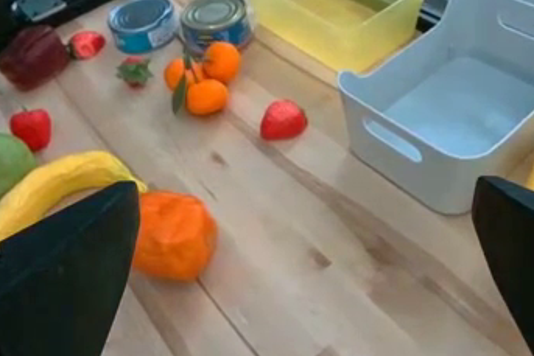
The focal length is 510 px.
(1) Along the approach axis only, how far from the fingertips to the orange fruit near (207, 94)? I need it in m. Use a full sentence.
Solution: The fingertips would come level with the orange fruit near (207, 94) after a forward move of 0.388 m.
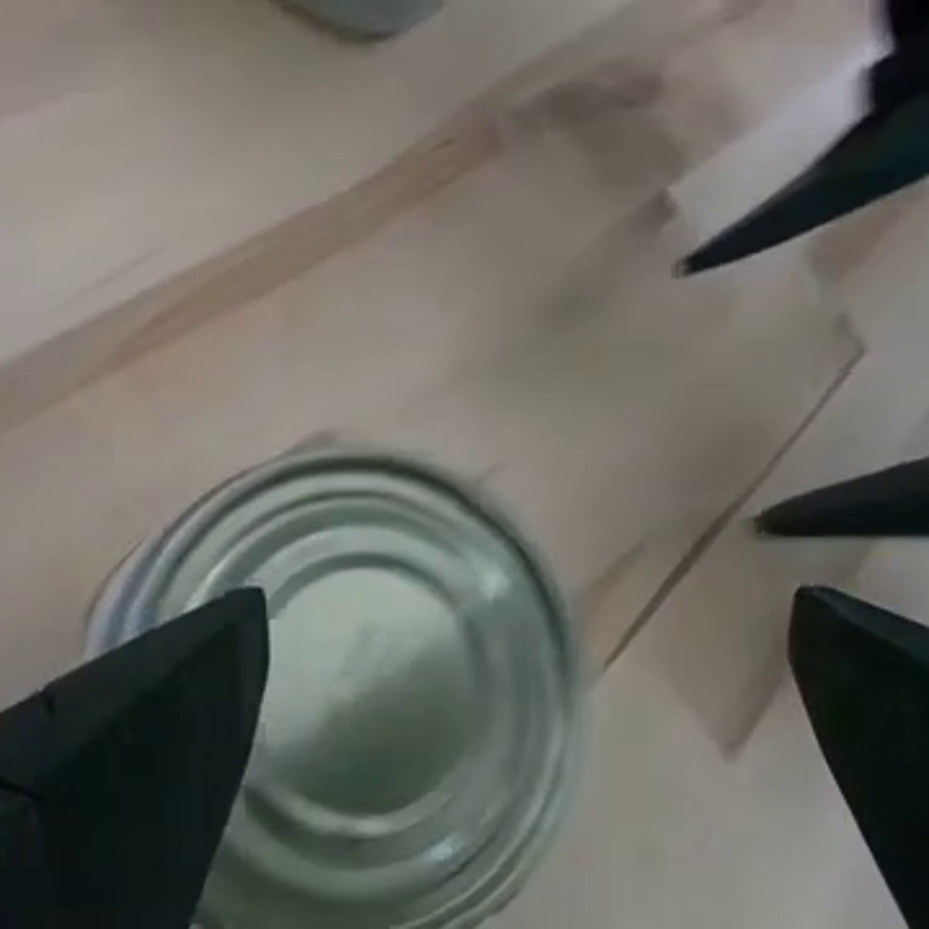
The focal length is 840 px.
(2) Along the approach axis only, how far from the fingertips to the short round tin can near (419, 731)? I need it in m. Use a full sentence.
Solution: The fingertips would come level with the short round tin can near (419, 731) after a forward move of 0.015 m.
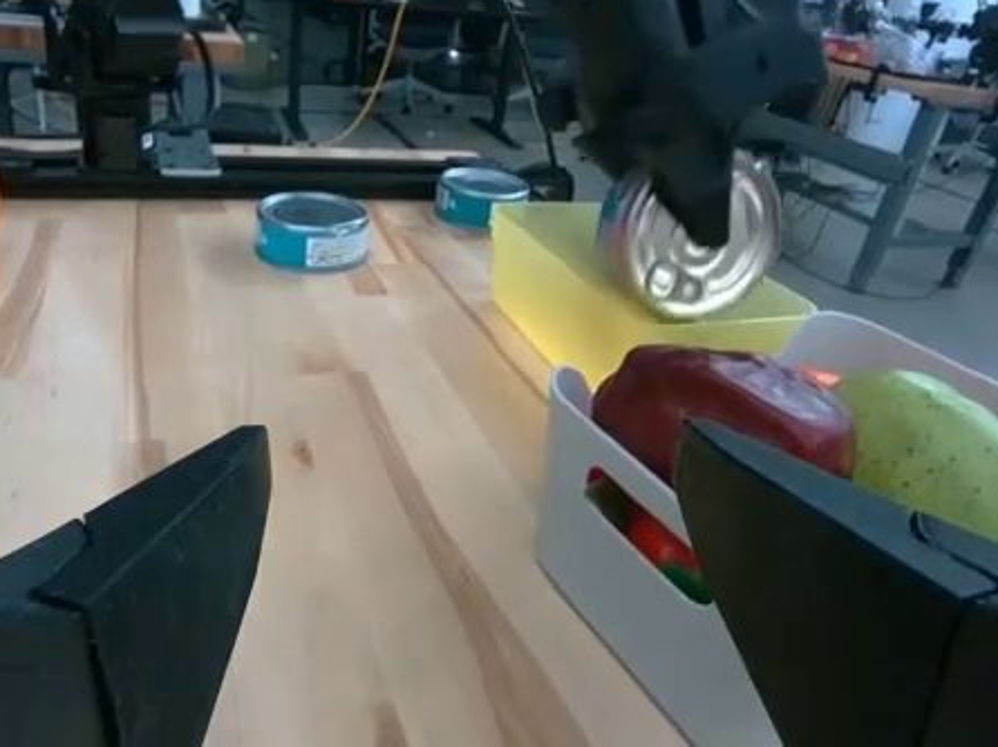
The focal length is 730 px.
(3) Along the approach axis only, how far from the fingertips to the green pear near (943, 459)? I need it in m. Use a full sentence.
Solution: The fingertips would come level with the green pear near (943, 459) after a forward move of 0.101 m.
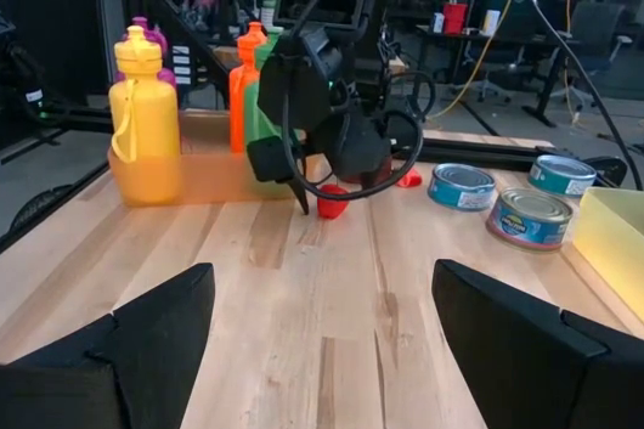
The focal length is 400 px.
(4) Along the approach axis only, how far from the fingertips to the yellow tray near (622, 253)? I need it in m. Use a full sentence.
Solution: The fingertips would come level with the yellow tray near (622, 253) after a forward move of 0.249 m.
